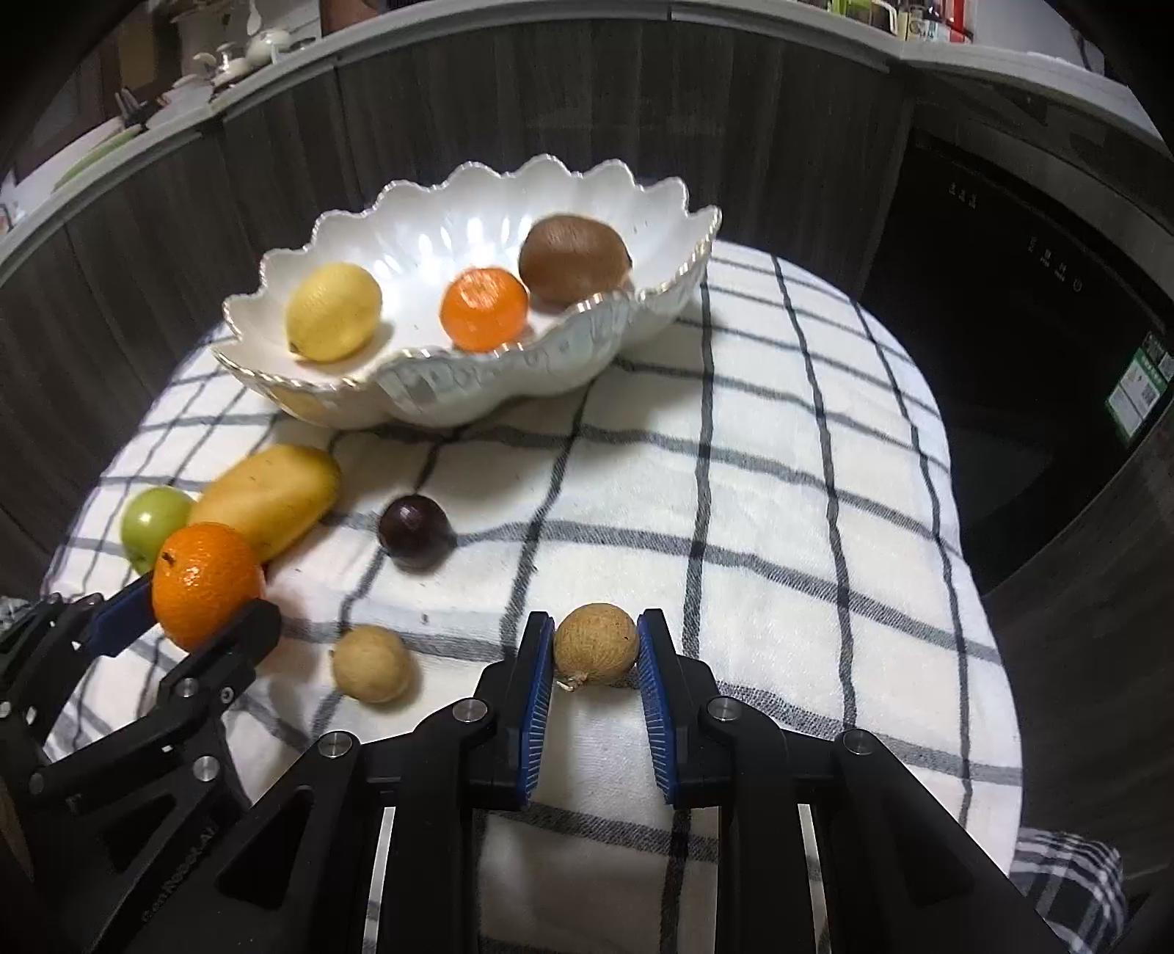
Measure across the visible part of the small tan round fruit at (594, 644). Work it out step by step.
True span: about 2.1 cm
Edge pixels: (588, 603), (601, 685)
Span in the image = sqrt((601 - 588)^2 + (685 - 603)^2) = 83 px
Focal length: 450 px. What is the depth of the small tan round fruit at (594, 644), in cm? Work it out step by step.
Depth = focal length * true span / span in the image = 450 * 2.1 / 83 = 11.4 cm
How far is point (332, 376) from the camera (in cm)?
21.8
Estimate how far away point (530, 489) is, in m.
0.183
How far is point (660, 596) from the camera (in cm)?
15.6
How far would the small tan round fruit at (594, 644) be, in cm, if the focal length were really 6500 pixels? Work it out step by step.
Depth = focal length * true span / span in the image = 6500 * 2.1 / 83 = 164.5 cm
